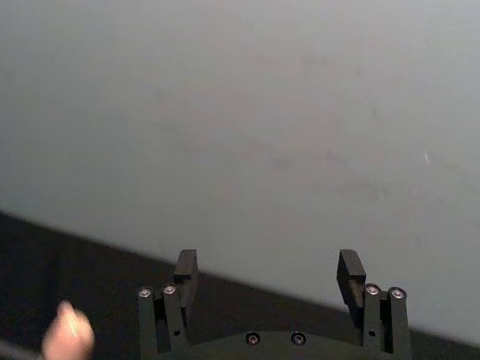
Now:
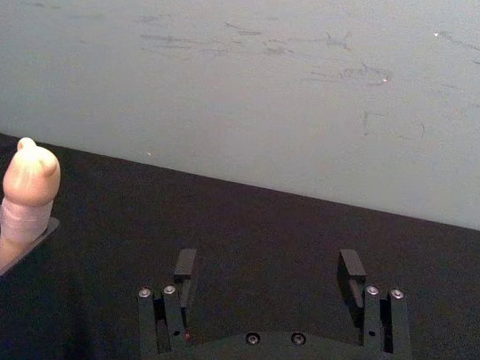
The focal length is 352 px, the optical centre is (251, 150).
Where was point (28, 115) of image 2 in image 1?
[42, 201]
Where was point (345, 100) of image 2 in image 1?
[344, 208]
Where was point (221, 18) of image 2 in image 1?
[231, 129]
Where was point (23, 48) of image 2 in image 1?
[47, 141]
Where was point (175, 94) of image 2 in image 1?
[184, 192]
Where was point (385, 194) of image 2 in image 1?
hidden
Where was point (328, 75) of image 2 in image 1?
[328, 185]
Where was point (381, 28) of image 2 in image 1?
[377, 148]
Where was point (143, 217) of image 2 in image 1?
hidden
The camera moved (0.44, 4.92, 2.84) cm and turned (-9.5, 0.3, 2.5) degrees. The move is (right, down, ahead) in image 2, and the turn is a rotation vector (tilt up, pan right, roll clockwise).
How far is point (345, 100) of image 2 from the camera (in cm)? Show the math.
Same point in image 1: (344, 208)
Lens distortion: small
Without the rotation = (344, 208) rotated by (9.5, -0.3, -2.5) degrees = (342, 145)
Parallax in y = 145 − 100 = 45 px
Pixels from centre = 145 − 150 = -5 px
Depth = (focal length × move down − pixels from centre × move ahead) / parallax = (352 × 4.92 − (-5) × 2.84) / 45 = (1731.84 − (-14.2)) / 45 = 1746.04 / 45 = 38.8 cm
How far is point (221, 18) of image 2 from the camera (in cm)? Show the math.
Same point in image 1: (231, 129)
Lens distortion: small
Without the rotation = (231, 129) rotated by (9.5, -0.3, -2.5) degrees = (226, 70)
Parallax in y = 70 − 18 = 52 px
Pixels from centre = 70 − 150 = -80 px
Depth = (focal length × move down − pixels from centre × move ahead) / parallax = (352 × 4.92 − (-80) × 2.84) / 52 = (1731.84 − (-227.2)) / 52 = 1959.04 / 52 = 37.7 cm
